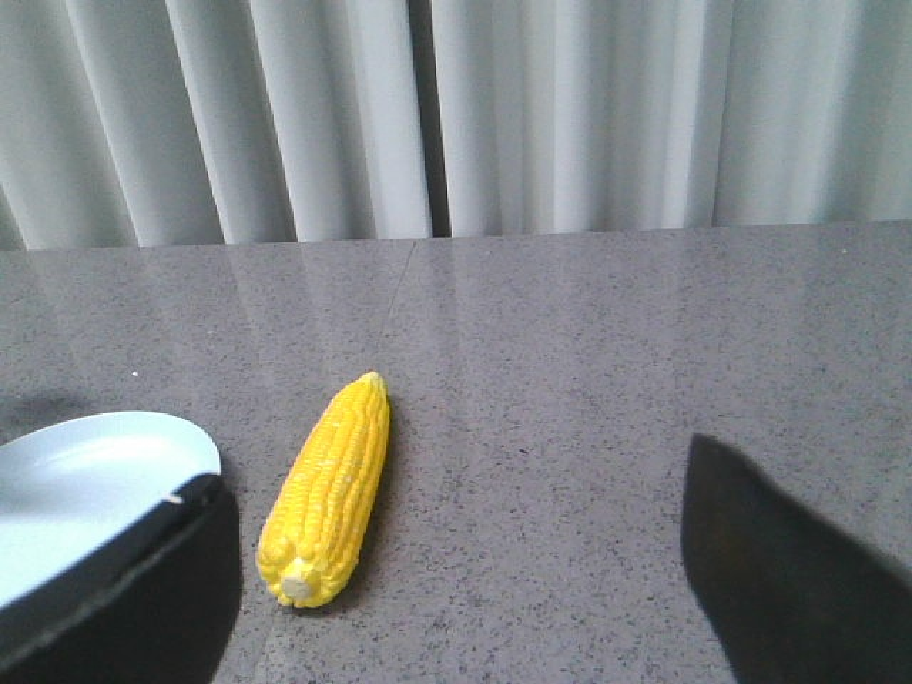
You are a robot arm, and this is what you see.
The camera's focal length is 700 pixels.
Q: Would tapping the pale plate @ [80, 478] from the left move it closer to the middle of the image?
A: yes
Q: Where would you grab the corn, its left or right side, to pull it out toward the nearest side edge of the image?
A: left
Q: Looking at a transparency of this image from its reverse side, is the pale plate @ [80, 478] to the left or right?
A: right
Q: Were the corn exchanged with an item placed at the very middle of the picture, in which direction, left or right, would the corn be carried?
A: right
